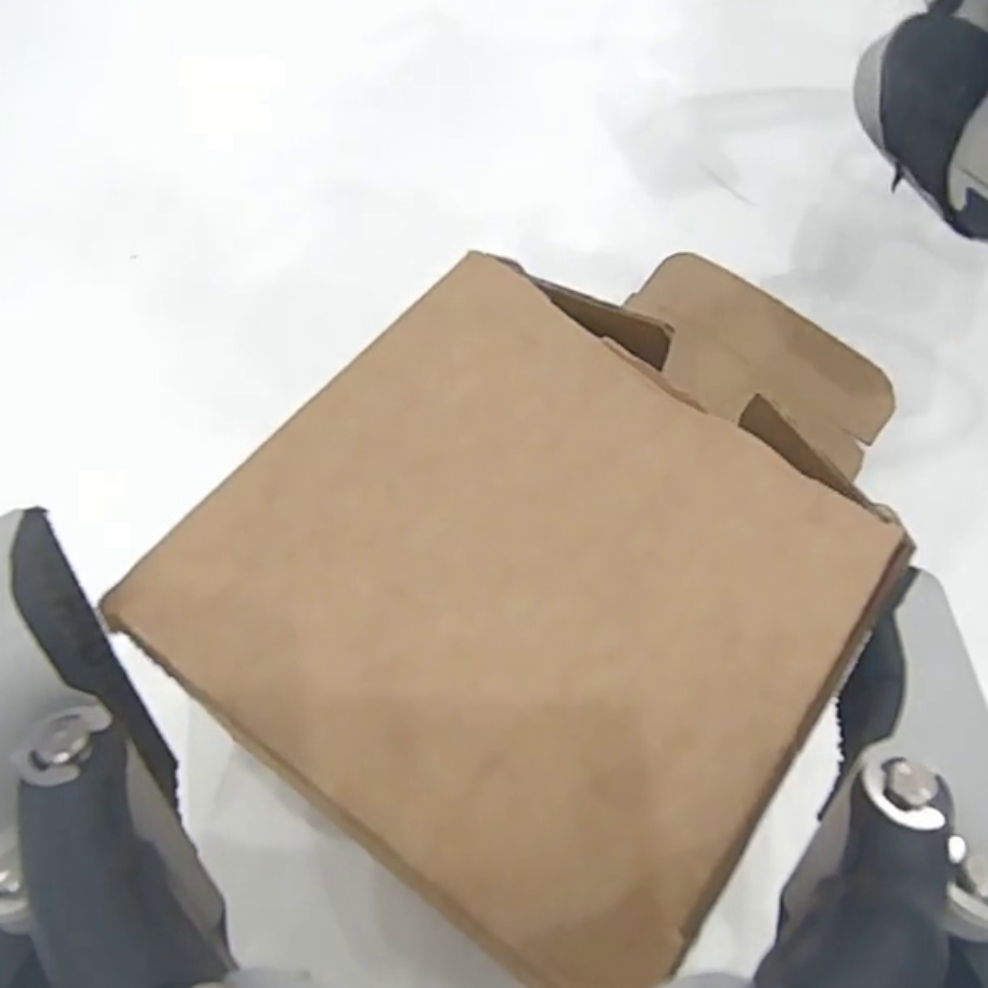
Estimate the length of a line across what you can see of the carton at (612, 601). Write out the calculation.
Real size ~ 8.2 cm
Edge pixels: (341, 371), (796, 757)
Size in the image = sqrt((796 - 341)**2 + (757 - 371)**2) = 597 px
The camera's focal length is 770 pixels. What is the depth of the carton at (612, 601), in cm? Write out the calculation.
Depth = focal length * real size / size in the image = 770 * 8.2 / 597 = 10.6 cm
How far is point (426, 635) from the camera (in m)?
0.098
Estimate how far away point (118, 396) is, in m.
0.202
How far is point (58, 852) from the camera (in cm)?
7.3
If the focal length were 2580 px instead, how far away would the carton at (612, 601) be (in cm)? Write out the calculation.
Depth = focal length * real size / size in the image = 2580 * 8.2 / 597 = 35.4 cm
